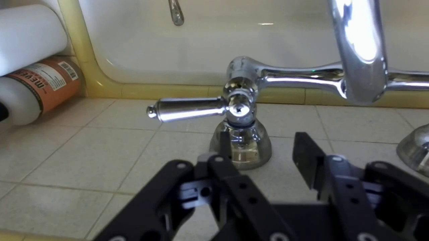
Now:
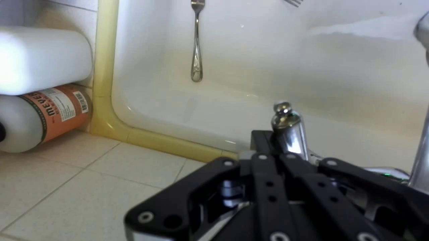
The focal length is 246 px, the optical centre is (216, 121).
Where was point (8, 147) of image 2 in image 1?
[15, 121]
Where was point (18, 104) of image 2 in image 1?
[8, 83]
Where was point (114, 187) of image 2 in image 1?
[109, 136]
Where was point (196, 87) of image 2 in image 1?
[182, 30]
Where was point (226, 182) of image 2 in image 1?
on the gripper
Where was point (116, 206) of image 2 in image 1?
[109, 150]
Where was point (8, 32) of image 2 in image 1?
out of view
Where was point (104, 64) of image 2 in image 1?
[76, 29]
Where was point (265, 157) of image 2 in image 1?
on the gripper
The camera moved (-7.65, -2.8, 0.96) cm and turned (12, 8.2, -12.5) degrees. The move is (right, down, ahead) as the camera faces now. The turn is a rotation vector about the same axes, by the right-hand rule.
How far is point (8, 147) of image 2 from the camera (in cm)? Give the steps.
In image 1: (15, 121)
Lens distortion: small
With the camera's turn undone = (15, 121) rotated by (-12, -8.2, 12.5) degrees = (-53, 122)
Disparity in x = -53 - 8 = -61 px
Pixels from centre = -53 - 216 = -269 px
Depth = (focal length * move right - pixels from centre * move ahead) / disparity = (246 * (-7.65) - (-269) * 0.96) / (-61) = (-1881.9 - (-258.24)) / (-61) = -1623.66 / (-61) = 26.6 cm
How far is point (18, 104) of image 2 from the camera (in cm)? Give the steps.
In image 1: (8, 83)
Lens distortion: small
With the camera's turn undone = (8, 83) rotated by (-12, -8.2, 12.5) degrees = (-43, 80)
Disparity in x = -43 - 18 = -61 px
Pixels from centre = -43 - 216 = -259 px
Depth = (focal length * move right - pixels from centre * move ahead) / disparity = (246 * (-7.65) - (-259) * 0.96) / (-61) = (-1881.9 - (-248.64)) / (-61) = -1633.26 / (-61) = 26.8 cm
